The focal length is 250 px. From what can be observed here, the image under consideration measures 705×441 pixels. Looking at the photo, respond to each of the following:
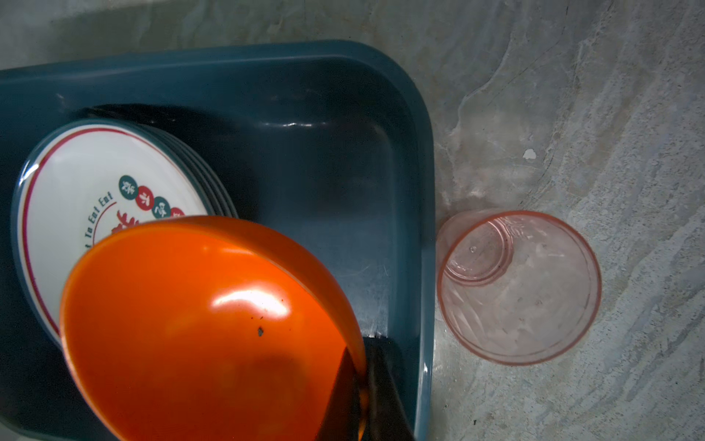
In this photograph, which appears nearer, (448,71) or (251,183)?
(448,71)

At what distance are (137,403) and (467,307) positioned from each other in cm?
20.6

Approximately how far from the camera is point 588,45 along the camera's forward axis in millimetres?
167

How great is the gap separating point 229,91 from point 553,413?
33.9cm

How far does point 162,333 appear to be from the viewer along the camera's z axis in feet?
0.378

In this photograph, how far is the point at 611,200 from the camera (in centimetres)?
17.8

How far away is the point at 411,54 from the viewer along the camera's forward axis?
183 mm

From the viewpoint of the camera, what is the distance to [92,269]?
9.2 cm

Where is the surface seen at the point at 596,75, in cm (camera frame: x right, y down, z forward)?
(15.9, -9.1, 16.9)

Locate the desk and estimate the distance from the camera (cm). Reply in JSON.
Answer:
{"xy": [610, 114], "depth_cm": 17.1}

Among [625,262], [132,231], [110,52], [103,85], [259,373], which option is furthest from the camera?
[110,52]

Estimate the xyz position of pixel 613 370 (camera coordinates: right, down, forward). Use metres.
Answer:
(0.196, 0.113, 0.193)

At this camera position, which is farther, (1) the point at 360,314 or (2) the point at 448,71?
(1) the point at 360,314

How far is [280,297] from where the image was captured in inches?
4.71

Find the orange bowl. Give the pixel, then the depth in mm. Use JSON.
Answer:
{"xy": [206, 324], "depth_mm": 122}

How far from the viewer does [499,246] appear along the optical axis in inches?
7.51

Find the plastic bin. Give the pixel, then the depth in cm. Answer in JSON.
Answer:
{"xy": [305, 73], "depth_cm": 13.8}

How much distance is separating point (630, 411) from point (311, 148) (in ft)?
1.051

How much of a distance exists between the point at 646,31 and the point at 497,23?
93 millimetres

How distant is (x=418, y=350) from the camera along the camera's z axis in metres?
0.141

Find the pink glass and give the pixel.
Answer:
(519, 286)
